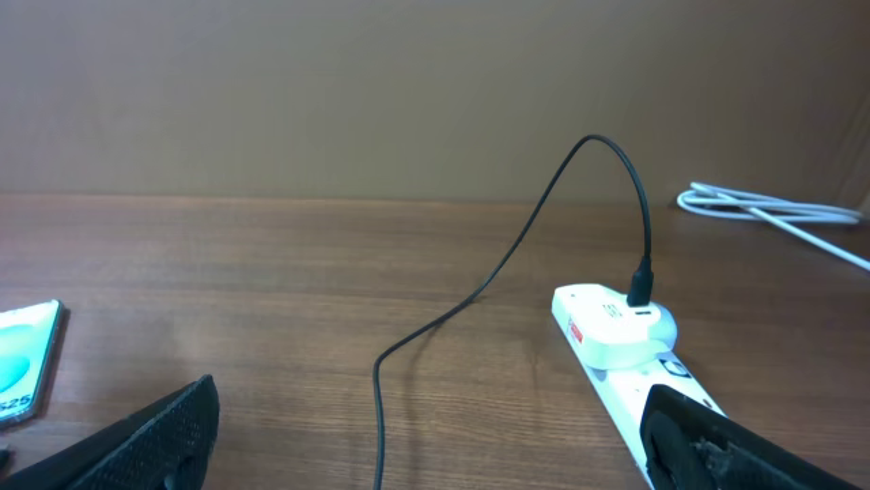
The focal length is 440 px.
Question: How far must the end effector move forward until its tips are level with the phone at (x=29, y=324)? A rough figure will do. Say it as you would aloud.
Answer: Nine inches

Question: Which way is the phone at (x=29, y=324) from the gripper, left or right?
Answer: Left

